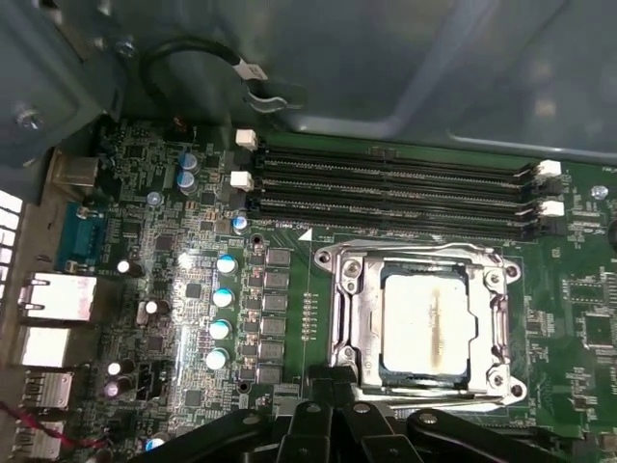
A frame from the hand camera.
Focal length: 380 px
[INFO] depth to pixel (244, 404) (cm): 16.9
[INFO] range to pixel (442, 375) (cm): 17.2
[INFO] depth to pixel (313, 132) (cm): 19.9
